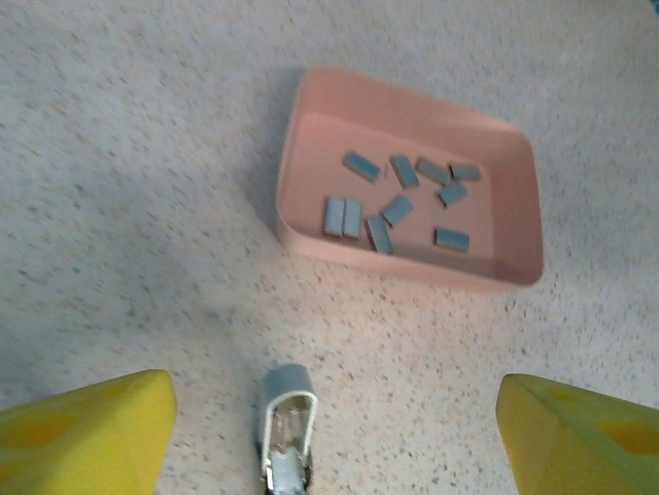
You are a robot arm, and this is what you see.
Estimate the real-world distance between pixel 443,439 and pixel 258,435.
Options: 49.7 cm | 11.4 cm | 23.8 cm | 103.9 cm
11.4 cm

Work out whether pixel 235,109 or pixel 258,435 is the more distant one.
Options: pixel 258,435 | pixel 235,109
pixel 235,109

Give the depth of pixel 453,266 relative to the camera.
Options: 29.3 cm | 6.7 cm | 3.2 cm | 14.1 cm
29.3 cm

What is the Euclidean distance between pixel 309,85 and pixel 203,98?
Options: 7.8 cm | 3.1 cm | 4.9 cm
7.8 cm

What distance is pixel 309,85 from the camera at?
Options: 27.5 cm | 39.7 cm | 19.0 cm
27.5 cm

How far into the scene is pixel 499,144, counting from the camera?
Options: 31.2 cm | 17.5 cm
31.2 cm

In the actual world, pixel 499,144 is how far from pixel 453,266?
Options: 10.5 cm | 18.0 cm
10.5 cm

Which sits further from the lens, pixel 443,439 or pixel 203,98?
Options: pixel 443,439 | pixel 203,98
pixel 203,98

